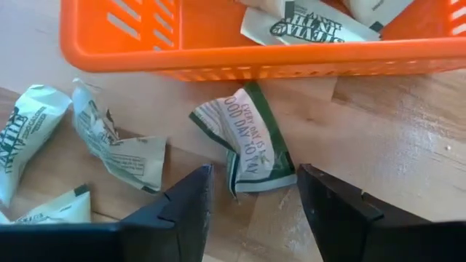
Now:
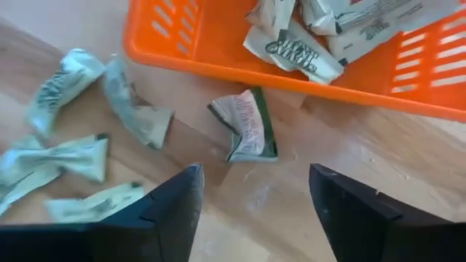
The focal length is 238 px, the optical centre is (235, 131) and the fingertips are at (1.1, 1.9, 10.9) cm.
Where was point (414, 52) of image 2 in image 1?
out of view
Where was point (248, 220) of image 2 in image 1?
out of view
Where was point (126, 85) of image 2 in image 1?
[98, 116]
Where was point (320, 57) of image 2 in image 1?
[343, 27]
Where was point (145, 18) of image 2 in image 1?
[92, 8]
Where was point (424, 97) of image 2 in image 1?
out of view
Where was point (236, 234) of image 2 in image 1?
out of view
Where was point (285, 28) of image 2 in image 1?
[290, 1]
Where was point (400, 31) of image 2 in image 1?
out of view
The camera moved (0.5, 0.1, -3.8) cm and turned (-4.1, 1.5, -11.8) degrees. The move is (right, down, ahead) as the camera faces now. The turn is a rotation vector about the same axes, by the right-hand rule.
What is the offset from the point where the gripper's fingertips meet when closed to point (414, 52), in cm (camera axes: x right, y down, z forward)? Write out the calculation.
Same point in image 1: out of view, so can't triangulate
Depth by eye ≈ 13.1 cm
Right of the camera ≈ 10.0 cm
Down from the camera ≈ -4.5 cm
From the fingertips = (right, down, depth) − fingertips = (10.0, -4.5, 13.1) − (1.1, 1.9, 10.9) = (8.9, -6.4, 2.2) cm
Between the fingers? no
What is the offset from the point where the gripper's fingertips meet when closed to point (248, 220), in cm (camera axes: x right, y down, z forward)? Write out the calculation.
Same point in image 1: out of view, so can't triangulate
Depth by eye ≈ 15.1 cm
Right of the camera = (x − centre x) × depth / focal length = (248 − 235) × 15.1 / 238 = 0.8 cm
Down from the camera = (y − centre y) × depth / focal length = (220 − 131) × 15.1 / 238 = 5.6 cm
From the fingertips = (right, down, depth) − fingertips = (0.8, 5.6, 15.1) − (1.1, 1.9, 10.9) = (-0.3, 3.7, 4.2) cm
Between the fingers? no
